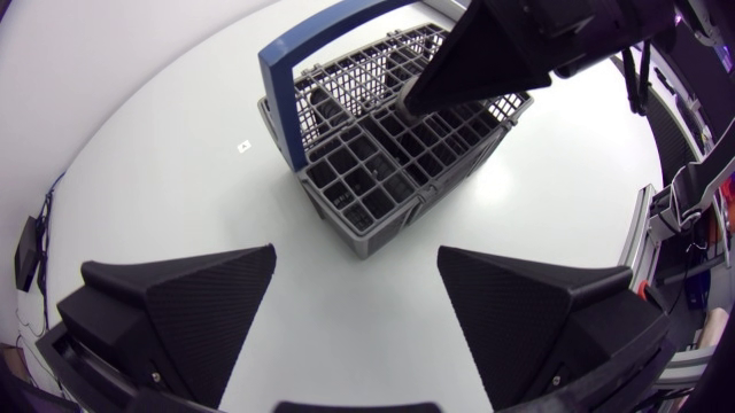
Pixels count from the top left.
Prompt: Range to pixel <447, 210>? Measure in centimetres. Return JSON.
Response: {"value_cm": 28.5}

Prompt: Range to pixel <494, 260>? Measure in centimetres. Return JSON.
Response: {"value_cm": 7.1}

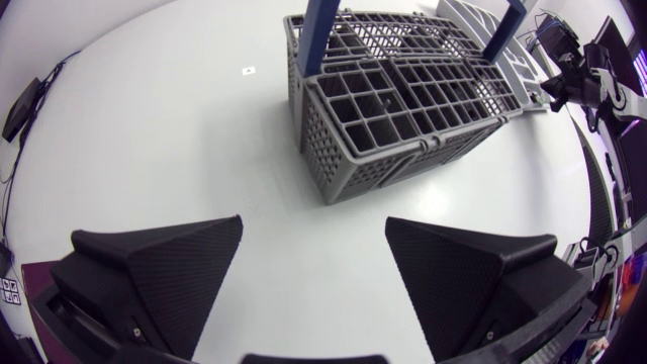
Prompt: Range to pixel <179, 210>? Measure in centimetres. Return JSON.
Response: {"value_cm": 21.4}

Prompt: Range to pixel <314, 140>? Measure in centimetres. Return JSON.
Response: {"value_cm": 18.0}

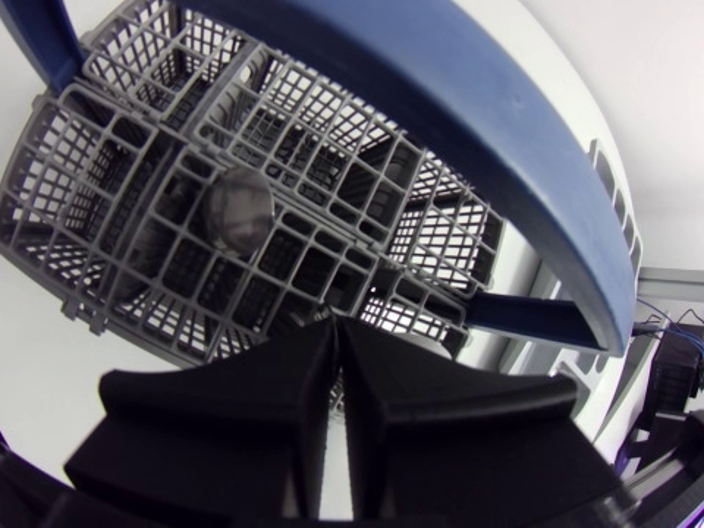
Prompt: Range to pixel <341, 480>? Measure in centimetres. Return JSON.
Response: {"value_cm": 27.6}

Prompt: Range to pixel <311, 355>? Measure in centimetres. Return JSON.
Response: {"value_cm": 7.0}

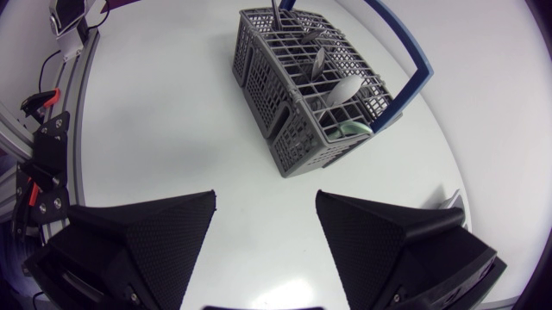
Prompt: Range to pixel <377, 122>? Measure in centimetres. Return JSON.
Response: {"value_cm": 17.4}

Prompt: Range to pixel <354, 213>? Measure in centimetres. Return JSON.
Response: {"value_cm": 6.8}

